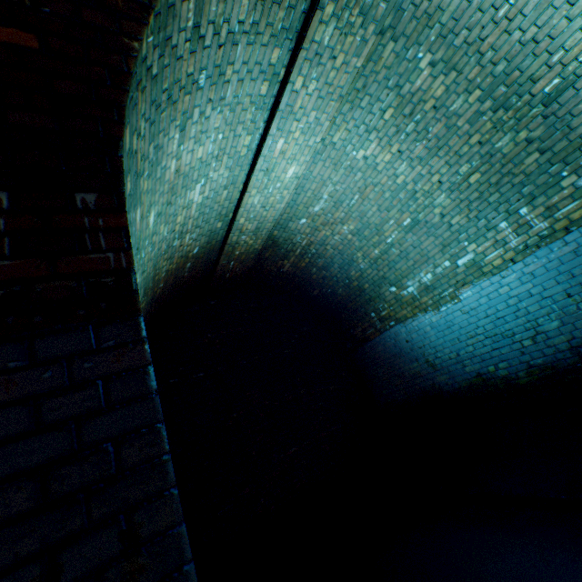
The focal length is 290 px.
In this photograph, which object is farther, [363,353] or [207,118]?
[363,353]

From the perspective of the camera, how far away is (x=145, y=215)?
8.58 ft

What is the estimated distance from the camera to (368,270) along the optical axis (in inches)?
227

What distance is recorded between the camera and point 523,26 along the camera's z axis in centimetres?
297

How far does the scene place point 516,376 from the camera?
13.5ft

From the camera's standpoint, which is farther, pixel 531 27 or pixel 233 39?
pixel 531 27

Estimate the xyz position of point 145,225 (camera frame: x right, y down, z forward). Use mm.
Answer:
(-1354, -612, 2699)

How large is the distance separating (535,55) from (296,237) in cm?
395

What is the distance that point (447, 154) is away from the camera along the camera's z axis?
398 centimetres

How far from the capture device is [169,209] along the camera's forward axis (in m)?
3.28

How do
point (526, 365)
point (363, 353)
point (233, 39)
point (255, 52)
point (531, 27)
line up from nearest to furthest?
point (233, 39) < point (255, 52) < point (531, 27) < point (526, 365) < point (363, 353)

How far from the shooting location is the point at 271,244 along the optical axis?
5.95 m

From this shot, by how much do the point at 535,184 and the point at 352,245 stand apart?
278cm

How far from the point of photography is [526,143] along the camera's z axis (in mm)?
3480

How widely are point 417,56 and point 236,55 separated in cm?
214

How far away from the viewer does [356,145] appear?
4.19 meters

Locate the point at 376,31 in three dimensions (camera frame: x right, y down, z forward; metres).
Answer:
(0.88, -2.65, 2.97)

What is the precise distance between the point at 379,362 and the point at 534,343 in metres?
2.80

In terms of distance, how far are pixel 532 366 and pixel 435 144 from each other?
330cm

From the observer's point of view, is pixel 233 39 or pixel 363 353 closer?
pixel 233 39

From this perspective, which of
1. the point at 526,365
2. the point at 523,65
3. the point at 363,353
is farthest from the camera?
the point at 363,353

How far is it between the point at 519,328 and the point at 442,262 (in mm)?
1386

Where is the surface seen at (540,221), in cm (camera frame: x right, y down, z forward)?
(309, -86, 360)
